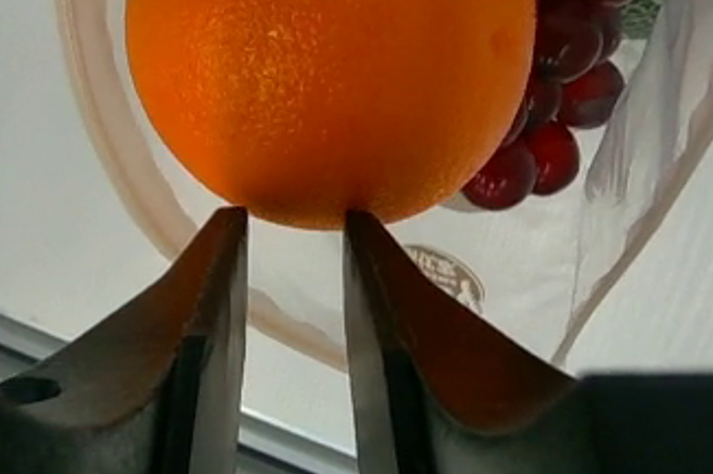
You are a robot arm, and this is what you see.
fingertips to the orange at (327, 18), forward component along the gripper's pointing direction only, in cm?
1.4 cm
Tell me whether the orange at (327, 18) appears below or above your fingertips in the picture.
above
